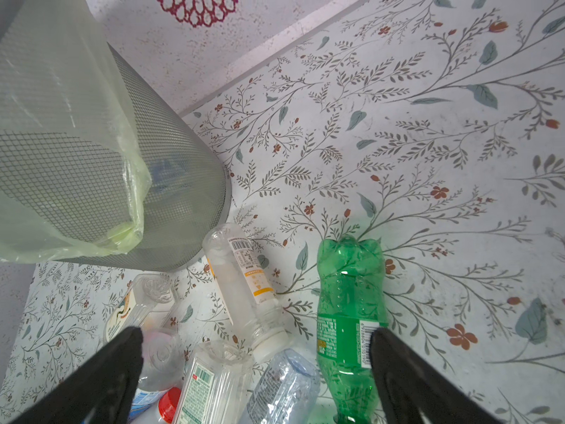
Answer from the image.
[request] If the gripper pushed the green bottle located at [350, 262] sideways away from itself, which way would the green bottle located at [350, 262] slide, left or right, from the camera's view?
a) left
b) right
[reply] b
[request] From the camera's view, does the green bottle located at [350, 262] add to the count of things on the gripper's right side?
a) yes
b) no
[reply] a
